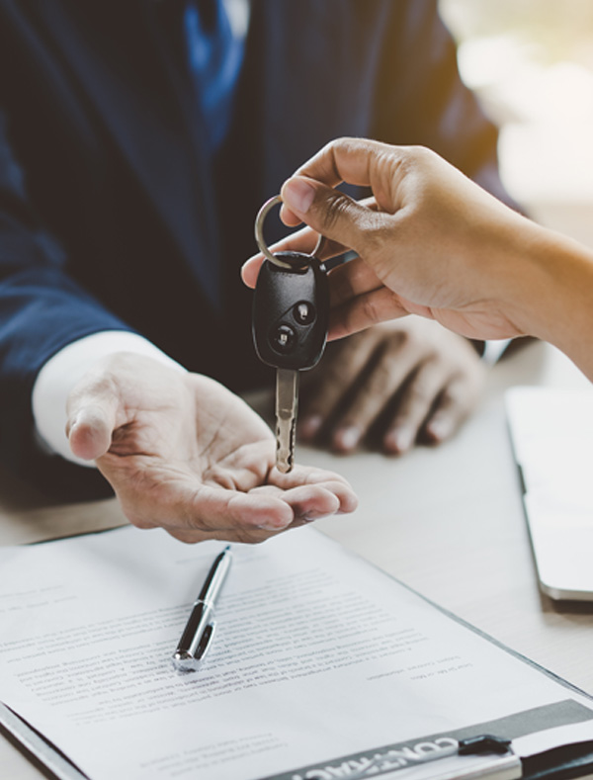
From the image, the width of the car key at pixel x=288, y=330 is estimated at 3.6 cm.
A grasp on the silver ballpoint pen at pixel x=202, y=617 requires a jaw opening of about 1.1 cm.
